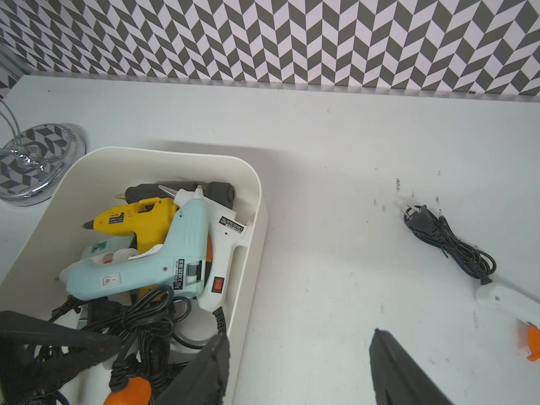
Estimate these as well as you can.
Operator: Camera-to-white glue gun located at (x=492, y=294) range?
A) 24 cm
B) 13 cm
Robot: A
Operator: In the direction the gripper is pointing, how far off is the pale blue gun located at (x=172, y=265)?
A) 13 cm
B) 6 cm
Robot: A
